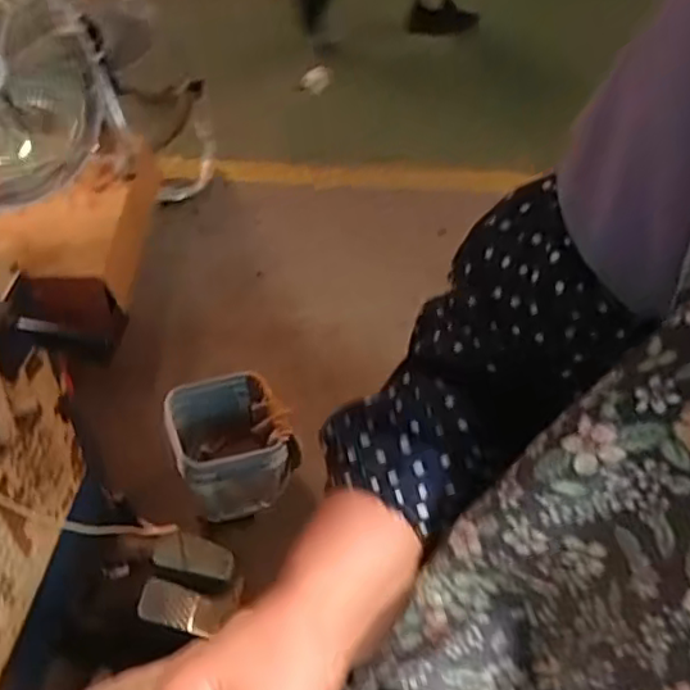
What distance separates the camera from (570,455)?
0.287 m

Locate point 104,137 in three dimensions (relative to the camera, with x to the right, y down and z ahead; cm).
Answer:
(-66.8, -56.4, 205.1)

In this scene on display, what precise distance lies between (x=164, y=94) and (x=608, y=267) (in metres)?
2.136

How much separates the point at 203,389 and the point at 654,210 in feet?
3.970

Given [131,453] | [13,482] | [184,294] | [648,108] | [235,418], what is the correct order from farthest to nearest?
1. [184,294]
2. [131,453]
3. [235,418]
4. [13,482]
5. [648,108]

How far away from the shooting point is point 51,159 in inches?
71.58

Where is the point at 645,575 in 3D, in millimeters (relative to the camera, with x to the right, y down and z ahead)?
(105, 83, 272)

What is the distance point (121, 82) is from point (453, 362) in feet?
6.298

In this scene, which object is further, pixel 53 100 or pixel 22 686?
pixel 53 100

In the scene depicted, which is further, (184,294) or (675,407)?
(184,294)

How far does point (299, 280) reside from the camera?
6.577 ft

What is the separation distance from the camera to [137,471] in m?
1.628

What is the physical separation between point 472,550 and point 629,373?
112mm

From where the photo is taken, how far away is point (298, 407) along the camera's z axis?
1.662m

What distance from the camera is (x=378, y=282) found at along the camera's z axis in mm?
2025

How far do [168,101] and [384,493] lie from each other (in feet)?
6.927

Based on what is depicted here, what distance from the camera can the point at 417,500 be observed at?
359 mm

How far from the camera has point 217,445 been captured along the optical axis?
1409mm

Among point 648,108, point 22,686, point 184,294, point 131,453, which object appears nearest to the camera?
point 648,108

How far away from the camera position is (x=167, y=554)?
4.182ft

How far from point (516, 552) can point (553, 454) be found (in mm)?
52

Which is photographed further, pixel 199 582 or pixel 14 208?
pixel 14 208

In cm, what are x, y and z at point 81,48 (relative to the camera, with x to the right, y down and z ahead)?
(-64.5, -71.2, 182.6)
